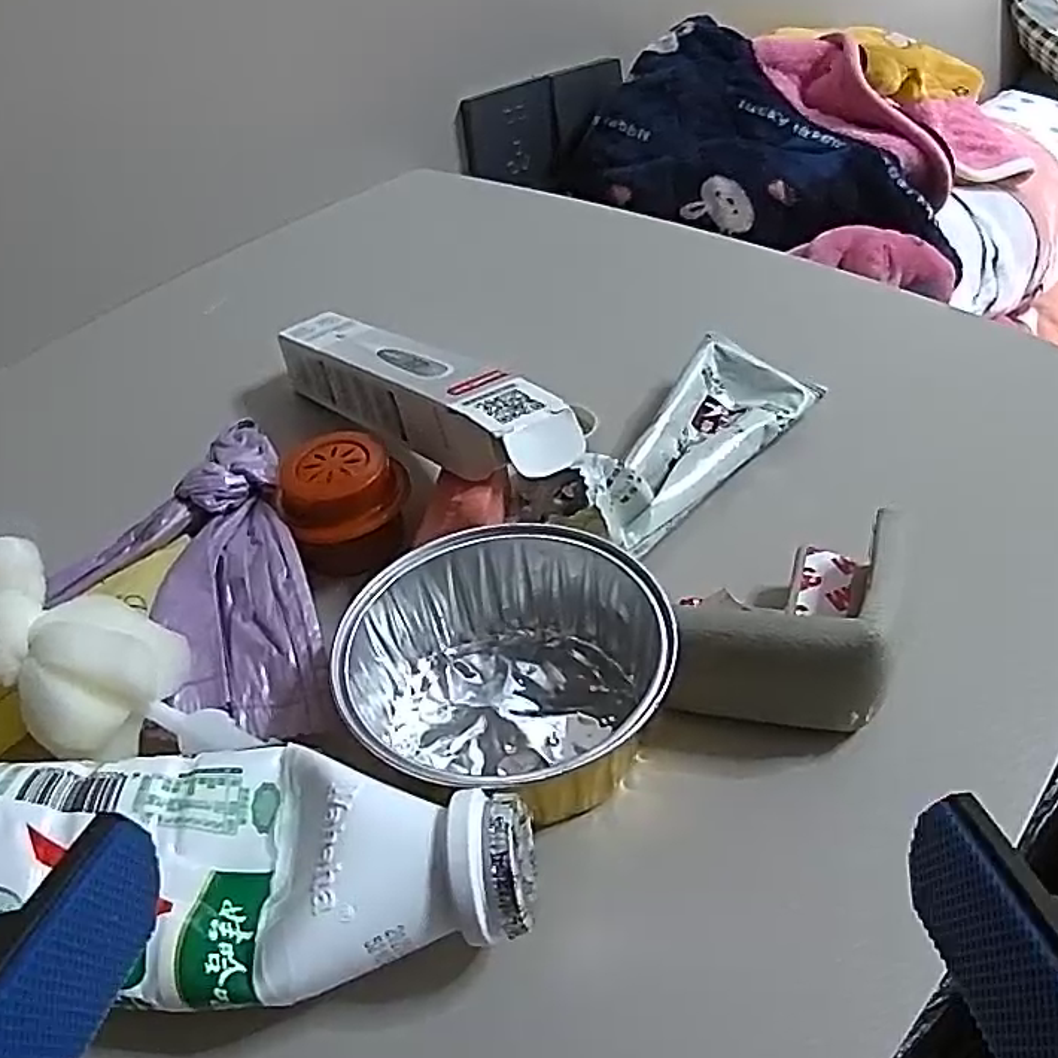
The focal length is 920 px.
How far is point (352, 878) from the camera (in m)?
0.167
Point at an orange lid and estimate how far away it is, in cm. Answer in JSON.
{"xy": [341, 486], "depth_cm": 27.1}
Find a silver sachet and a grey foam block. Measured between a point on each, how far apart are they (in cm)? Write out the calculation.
Silver sachet: pixel (717, 426), depth ≈ 31.3 cm
Grey foam block: pixel (775, 674), depth ≈ 21.4 cm
Offset in the image plane ≈ 7.4 cm
Depth offset = 31.3 − 21.4 = 9.9 cm
Total distance = √(offset in the image plane² + depth offset²) = √(7.4² + 9.9²) = 12.4 cm
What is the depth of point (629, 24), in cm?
67.9
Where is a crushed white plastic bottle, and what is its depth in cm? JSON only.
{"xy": [261, 882], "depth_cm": 17.8}
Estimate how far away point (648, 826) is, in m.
0.213
